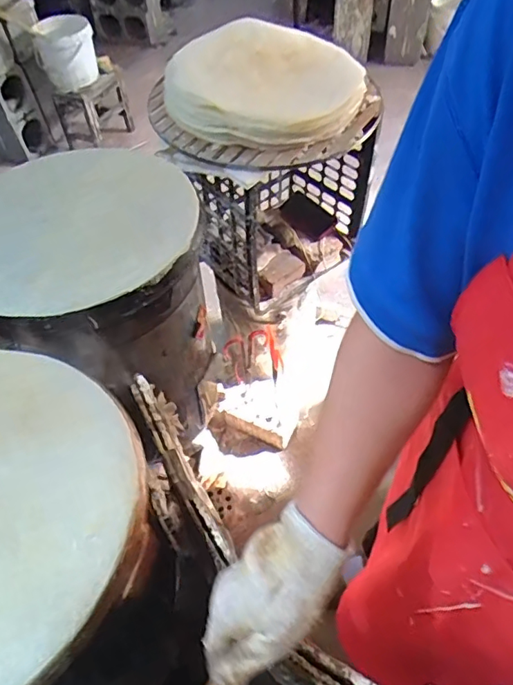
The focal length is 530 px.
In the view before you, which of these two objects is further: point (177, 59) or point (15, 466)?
point (177, 59)

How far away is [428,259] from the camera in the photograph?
32.9 cm

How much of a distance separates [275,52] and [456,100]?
999mm

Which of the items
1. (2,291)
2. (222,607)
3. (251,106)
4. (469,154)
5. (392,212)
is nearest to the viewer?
(469,154)

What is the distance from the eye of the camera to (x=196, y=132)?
1013 millimetres

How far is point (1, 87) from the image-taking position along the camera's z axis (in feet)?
7.994

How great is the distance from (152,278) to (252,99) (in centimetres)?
56.0

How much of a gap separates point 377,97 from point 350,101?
0.541ft

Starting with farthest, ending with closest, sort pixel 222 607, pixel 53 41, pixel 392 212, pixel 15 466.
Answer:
pixel 53 41 > pixel 15 466 > pixel 222 607 > pixel 392 212

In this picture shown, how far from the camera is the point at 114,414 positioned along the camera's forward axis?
1.871 feet

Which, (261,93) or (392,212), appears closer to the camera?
(392,212)

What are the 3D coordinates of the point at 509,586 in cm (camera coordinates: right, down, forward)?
(19.8, 19.1, 41.1)

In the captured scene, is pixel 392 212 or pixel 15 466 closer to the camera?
pixel 392 212

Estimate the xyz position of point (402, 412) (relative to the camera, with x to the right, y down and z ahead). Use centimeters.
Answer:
(11.1, 5.3, 40.0)

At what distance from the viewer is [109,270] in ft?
2.324

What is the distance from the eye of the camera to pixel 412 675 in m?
0.595

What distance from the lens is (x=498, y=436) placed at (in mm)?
294

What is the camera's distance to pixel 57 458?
0.537 metres

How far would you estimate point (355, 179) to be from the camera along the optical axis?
52.61 inches

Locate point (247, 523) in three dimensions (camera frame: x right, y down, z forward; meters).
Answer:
(-0.023, 0.481, 1.397)

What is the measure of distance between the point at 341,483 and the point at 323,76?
0.958 meters

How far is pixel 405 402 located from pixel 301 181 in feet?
3.951

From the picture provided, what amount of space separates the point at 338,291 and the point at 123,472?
1.473 meters
